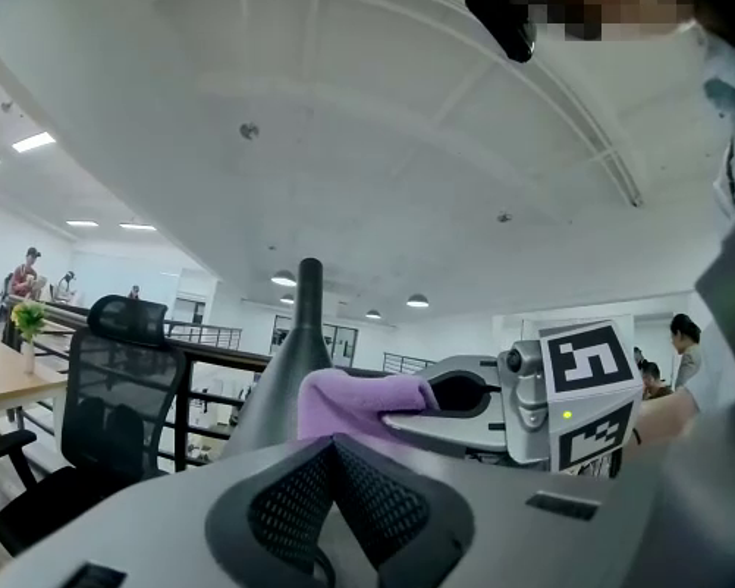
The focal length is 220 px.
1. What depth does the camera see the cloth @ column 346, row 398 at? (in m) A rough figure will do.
It's about 0.17 meters away.
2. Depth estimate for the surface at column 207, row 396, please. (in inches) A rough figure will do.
30 inches.
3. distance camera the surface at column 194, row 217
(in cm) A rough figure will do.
Around 267 centimeters.
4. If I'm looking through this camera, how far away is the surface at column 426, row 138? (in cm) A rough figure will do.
It's about 230 centimeters away.
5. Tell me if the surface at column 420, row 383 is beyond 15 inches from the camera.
no
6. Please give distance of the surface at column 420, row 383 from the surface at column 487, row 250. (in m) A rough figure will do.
Roughly 4.24 meters.
